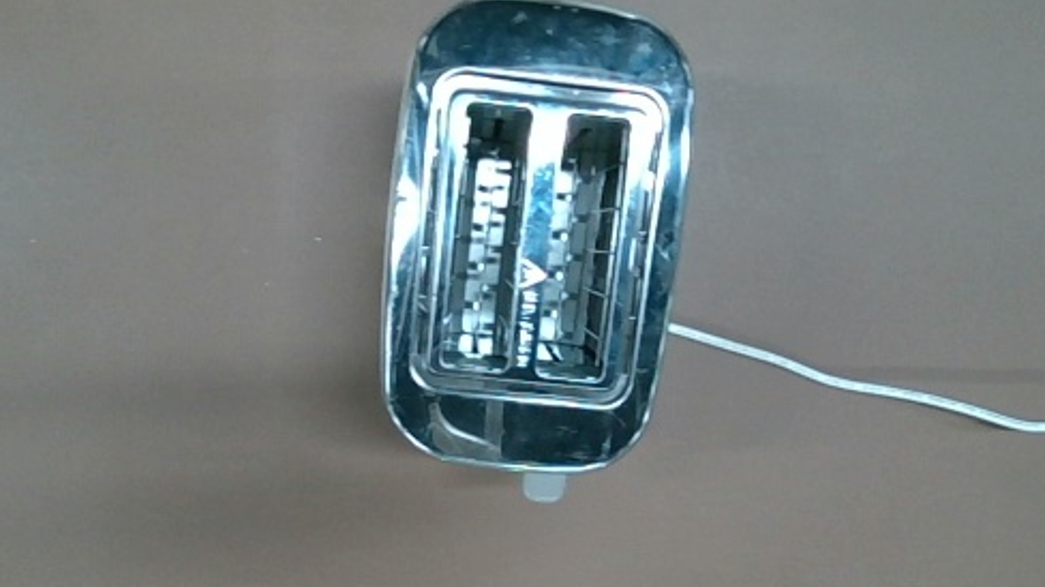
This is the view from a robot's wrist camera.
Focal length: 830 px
1. is the toaster thinner than 8 in across
(a) No
(b) Yes
b
2. The toaster: how long?
(a) 5 in
(b) 3 in
(c) 10 in
(d) 18 in
c
